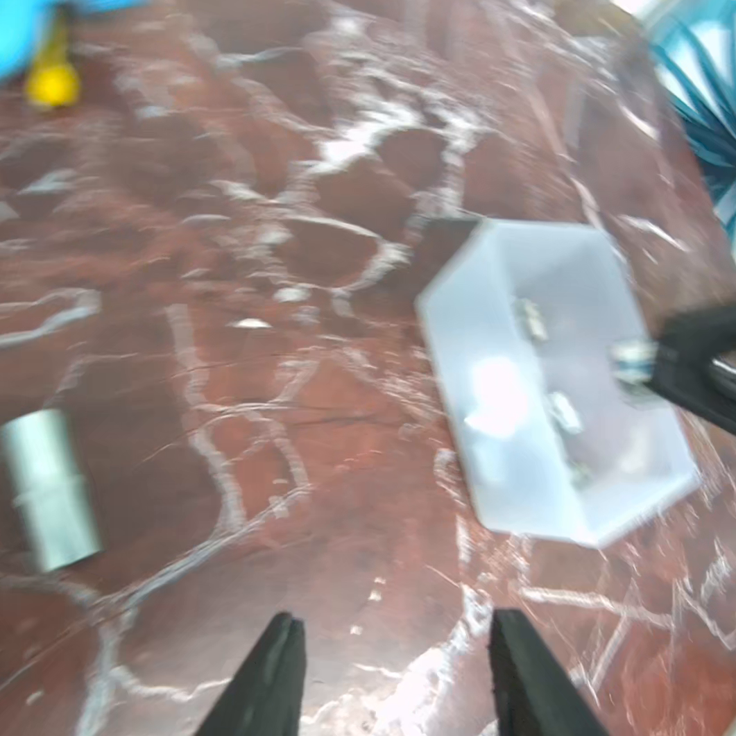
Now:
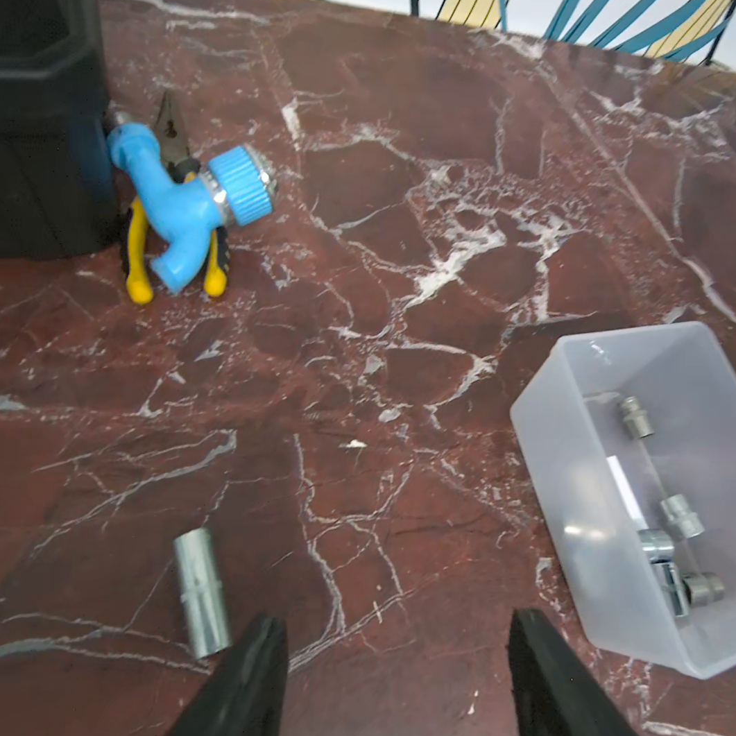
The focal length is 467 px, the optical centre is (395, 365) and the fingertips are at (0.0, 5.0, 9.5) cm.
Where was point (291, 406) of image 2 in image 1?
[168, 270]
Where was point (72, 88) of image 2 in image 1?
out of view
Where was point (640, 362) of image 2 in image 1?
[546, 264]
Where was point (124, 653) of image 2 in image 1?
out of view
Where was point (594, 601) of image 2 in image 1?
[492, 488]
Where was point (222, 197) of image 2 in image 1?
out of view
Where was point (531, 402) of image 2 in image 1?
[451, 292]
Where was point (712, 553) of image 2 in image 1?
[578, 444]
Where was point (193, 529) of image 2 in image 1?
[31, 412]
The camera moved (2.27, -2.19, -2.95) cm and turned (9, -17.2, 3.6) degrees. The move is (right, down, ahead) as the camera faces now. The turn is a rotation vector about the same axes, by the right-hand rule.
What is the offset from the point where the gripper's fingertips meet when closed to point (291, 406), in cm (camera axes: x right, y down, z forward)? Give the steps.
In image 1: (168, 270)
Lens distortion: small, but non-square pixels can throw off triangulation
Estimated depth ≈ 26.0 cm
Right of the camera = (x − centre x) × depth ÷ focal length = (291 − 395) × 26.0 ÷ 467 = -5.8 cm
Down from the camera = (y − centre y) × depth ÷ focal length = (406 − 365) × 26.0 ÷ 467 = 2.3 cm
Offset = (right, down, depth) − fingertips = (-5.8, 2.3, 26.0) − (0.0, 5.0, 9.5) = (-5.8, -2.7, 16.5) cm
Is that point where the fingertips would close? no
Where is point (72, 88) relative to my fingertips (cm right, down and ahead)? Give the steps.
In image 1: out of view, so can't triangulate
Estimated depth ≈ 18.0 cm
Right of the camera ≈ -12.5 cm
Down from the camera ≈ -10.0 cm
Offset = (right, down, depth) − fingertips = (-12.5, -10.0, 18.0) − (0.0, 5.0, 9.5) = (-12.5, -15.0, 8.5) cm
Is that point where the fingertips would close? no
